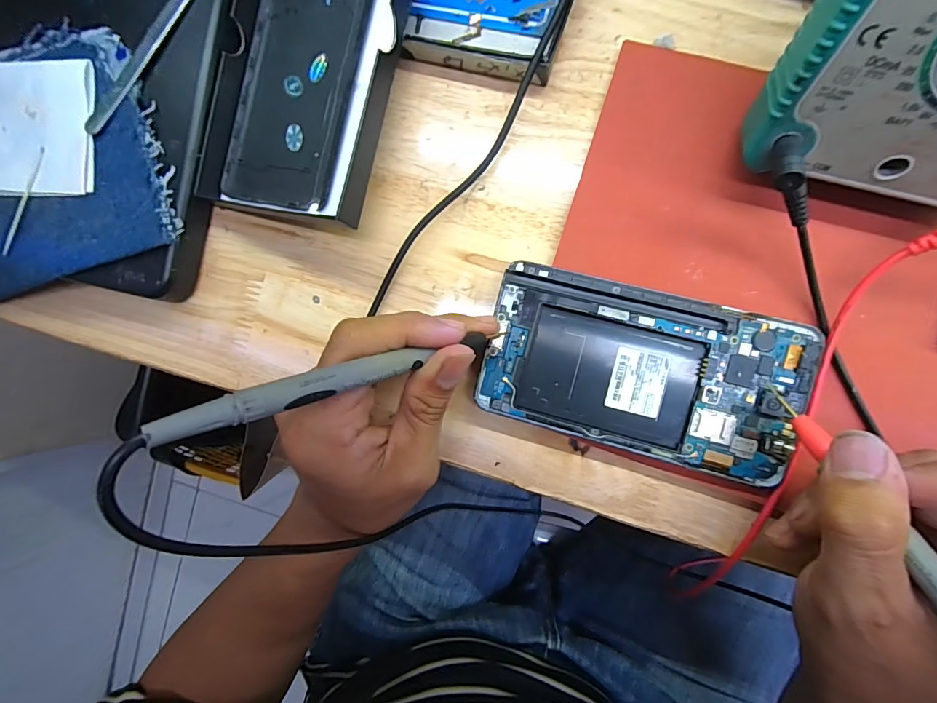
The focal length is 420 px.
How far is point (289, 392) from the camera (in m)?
0.153
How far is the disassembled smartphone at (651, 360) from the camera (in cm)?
20.3
